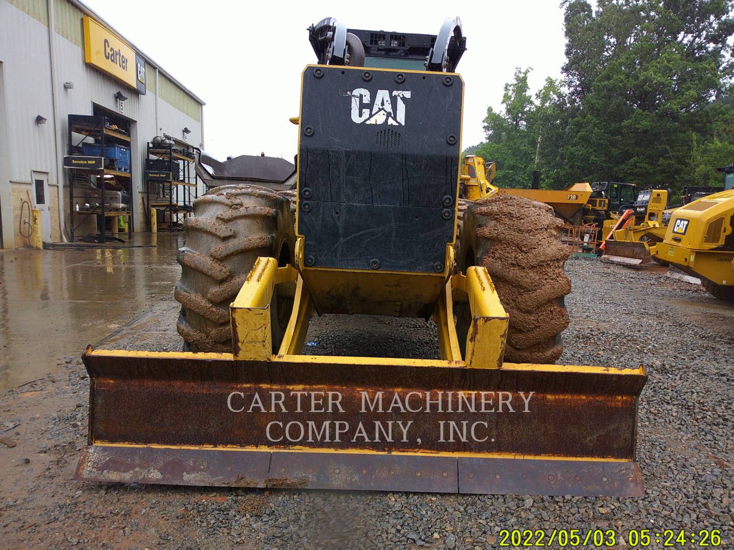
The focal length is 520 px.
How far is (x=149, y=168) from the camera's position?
76.5 ft

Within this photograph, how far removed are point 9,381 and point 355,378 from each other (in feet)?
10.5

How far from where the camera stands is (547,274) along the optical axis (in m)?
3.20

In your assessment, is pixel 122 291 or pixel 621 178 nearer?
pixel 122 291

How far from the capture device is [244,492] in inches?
102

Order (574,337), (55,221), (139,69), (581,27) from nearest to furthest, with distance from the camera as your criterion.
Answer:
1. (574,337)
2. (55,221)
3. (139,69)
4. (581,27)

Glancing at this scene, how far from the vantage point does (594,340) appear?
5.93 metres

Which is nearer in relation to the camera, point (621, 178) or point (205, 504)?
point (205, 504)

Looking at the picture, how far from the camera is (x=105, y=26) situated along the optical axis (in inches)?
763

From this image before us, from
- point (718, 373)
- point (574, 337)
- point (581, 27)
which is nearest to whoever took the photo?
point (718, 373)

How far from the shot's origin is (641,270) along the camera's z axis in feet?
46.9

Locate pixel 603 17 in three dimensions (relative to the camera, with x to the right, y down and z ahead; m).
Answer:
(16.77, -18.33, 37.22)

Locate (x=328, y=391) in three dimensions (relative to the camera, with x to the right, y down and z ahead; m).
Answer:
(-0.20, 0.59, 2.67)

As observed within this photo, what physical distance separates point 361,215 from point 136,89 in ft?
75.3

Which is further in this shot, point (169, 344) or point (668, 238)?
point (668, 238)

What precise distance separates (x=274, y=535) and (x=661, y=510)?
1.84 metres

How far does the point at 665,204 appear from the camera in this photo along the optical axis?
1708 cm

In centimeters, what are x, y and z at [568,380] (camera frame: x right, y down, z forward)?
(101, 53, 262)

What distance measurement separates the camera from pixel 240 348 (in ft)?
8.54

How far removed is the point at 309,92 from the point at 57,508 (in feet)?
7.85

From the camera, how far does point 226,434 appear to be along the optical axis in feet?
8.70

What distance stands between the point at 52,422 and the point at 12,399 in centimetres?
67

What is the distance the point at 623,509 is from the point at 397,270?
5.37ft
